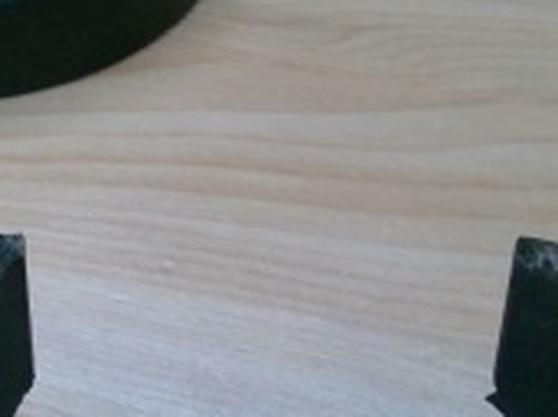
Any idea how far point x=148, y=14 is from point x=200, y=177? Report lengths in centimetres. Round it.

6

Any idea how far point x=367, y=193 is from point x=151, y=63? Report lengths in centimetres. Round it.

8

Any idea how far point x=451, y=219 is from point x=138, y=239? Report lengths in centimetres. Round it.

7

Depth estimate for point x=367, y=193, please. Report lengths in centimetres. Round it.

18

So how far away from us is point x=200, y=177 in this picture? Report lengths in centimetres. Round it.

18

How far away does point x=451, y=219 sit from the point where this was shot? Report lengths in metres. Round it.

0.17

